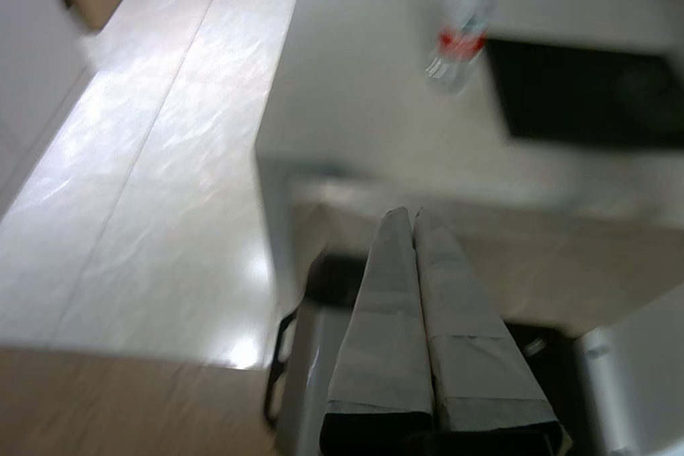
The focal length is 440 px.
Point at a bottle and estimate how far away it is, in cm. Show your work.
Pixel: (461, 39)
Opposite edges: (438, 35), (481, 48)
Apparent size = √((481 - 438)² + (48 - 35)²) = 45 px
Real size ≈ 6.3 cm
Distance = focal length × real size / apparent size = 440 × 6.3 / 45 = 61.6 cm
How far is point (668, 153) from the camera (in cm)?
65.7
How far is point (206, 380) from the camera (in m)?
1.21
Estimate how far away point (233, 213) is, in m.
1.52
